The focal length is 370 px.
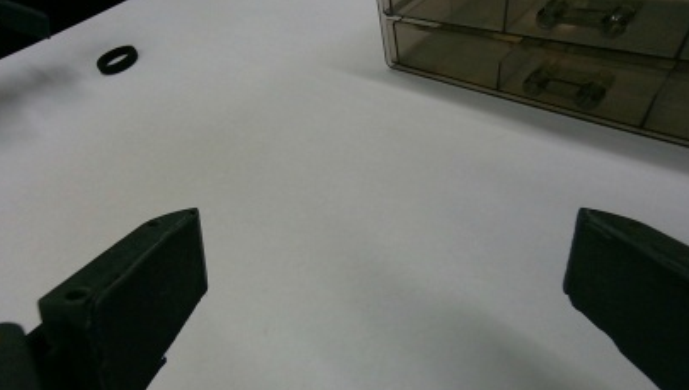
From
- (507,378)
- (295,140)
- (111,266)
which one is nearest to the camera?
(111,266)

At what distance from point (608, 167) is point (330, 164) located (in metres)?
0.134

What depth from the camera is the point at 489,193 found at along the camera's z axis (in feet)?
0.558

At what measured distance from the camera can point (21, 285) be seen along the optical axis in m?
0.200

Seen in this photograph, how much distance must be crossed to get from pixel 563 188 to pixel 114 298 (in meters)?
0.170

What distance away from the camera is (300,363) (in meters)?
0.139

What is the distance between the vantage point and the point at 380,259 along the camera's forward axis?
0.526 feet

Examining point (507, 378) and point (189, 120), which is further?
point (189, 120)

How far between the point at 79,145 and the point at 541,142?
1.060 feet

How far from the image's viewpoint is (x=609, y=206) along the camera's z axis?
0.151 metres

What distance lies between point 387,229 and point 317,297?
44mm

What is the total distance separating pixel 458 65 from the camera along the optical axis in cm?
21.7

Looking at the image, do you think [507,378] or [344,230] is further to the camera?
[344,230]

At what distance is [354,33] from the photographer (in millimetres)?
310

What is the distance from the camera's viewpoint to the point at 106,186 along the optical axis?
9.58 inches

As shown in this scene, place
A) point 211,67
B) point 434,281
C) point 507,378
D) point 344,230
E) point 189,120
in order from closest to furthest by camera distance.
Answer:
point 507,378
point 434,281
point 344,230
point 189,120
point 211,67

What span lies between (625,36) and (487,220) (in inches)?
3.71

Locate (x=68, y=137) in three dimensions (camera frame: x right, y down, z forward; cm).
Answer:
(-22.5, -4.7, 30.2)

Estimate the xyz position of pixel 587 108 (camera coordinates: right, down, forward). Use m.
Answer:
(0.120, -0.043, 0.179)

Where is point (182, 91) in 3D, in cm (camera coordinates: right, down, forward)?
(-13.5, -8.7, 31.0)

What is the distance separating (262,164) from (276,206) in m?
0.038

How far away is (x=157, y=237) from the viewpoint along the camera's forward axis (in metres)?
0.074

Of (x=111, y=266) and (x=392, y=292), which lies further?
(x=392, y=292)
